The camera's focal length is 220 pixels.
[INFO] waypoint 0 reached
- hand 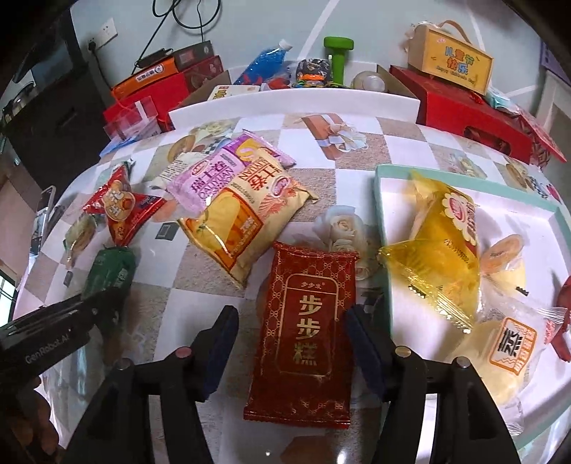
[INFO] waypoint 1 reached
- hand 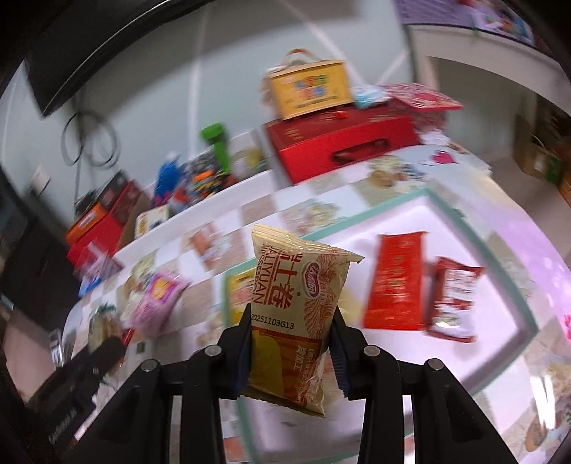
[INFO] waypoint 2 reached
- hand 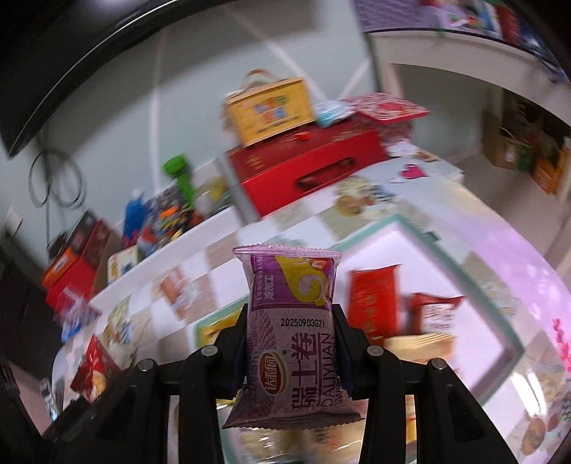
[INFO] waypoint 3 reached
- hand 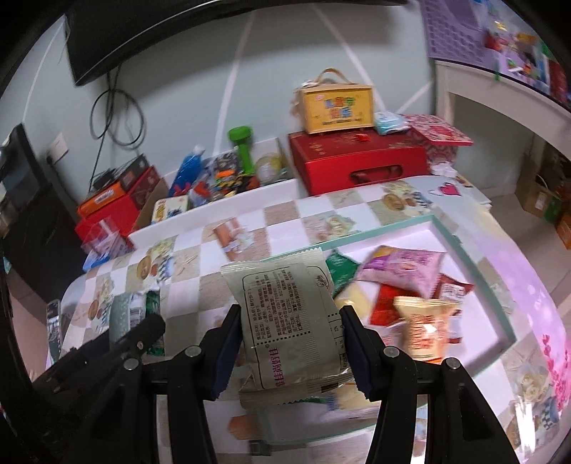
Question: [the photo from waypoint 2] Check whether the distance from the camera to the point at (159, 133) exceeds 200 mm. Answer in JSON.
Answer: {"result": true}

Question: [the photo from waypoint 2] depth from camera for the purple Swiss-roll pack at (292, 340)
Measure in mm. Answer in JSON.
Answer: {"result_mm": 84}

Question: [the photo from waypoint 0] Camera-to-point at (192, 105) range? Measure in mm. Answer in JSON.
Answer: {"result_mm": 273}

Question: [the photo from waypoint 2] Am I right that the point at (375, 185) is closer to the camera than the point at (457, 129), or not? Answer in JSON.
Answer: {"result": true}

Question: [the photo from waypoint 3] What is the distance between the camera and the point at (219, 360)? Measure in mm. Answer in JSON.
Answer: {"result_mm": 72}

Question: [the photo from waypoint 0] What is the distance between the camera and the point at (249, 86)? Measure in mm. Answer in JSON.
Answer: {"result_mm": 350}

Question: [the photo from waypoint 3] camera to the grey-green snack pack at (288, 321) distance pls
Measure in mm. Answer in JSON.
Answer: {"result_mm": 102}

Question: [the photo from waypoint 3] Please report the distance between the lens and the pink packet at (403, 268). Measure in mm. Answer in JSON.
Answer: {"result_mm": 215}

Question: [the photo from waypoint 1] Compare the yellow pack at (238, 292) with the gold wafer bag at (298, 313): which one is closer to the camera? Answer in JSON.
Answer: {"result": "gold wafer bag"}

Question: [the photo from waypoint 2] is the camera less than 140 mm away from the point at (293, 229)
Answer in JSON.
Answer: {"result": false}

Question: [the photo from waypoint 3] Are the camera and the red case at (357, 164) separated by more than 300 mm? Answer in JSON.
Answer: {"result": true}

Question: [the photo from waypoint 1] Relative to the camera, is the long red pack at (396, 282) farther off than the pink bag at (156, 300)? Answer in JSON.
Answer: {"result": false}

